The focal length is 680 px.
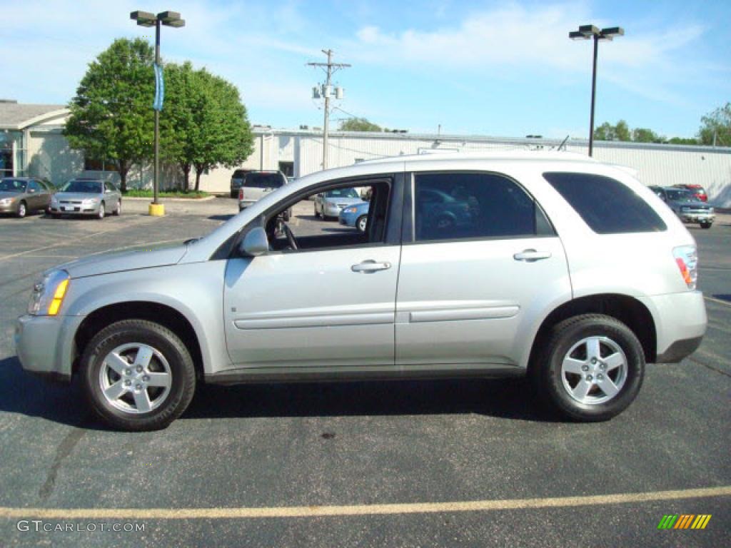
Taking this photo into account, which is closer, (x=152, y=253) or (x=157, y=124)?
(x=152, y=253)

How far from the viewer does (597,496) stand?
12.5ft

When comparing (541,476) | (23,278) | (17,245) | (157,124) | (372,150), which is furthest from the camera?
(372,150)

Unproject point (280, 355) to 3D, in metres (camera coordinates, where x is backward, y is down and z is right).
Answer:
(-4.68, 0.56, -0.58)

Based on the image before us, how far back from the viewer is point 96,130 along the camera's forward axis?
3938 centimetres

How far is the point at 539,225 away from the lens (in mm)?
4809

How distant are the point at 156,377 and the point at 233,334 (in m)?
0.60

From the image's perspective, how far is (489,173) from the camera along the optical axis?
4.90 m

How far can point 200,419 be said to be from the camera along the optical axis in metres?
5.00

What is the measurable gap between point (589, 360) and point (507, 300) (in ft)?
2.51

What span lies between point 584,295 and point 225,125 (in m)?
42.3

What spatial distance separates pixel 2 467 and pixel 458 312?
3.01 m

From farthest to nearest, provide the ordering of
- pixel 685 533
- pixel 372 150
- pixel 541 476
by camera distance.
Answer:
pixel 372 150
pixel 541 476
pixel 685 533

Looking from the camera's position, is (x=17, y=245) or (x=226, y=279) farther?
(x=17, y=245)

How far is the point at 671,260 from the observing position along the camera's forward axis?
487cm

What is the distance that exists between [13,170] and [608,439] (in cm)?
4760

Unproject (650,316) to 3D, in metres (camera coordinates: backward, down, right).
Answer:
(-4.89, 0.30, 2.04)

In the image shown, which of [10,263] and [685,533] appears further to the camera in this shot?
[10,263]

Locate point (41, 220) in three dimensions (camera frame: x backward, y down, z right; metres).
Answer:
(-24.45, -1.93, -11.61)

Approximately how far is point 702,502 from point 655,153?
2087 inches

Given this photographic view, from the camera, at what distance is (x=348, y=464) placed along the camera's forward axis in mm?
4199

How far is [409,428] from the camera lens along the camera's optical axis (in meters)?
4.83

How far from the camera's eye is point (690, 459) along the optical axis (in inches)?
169
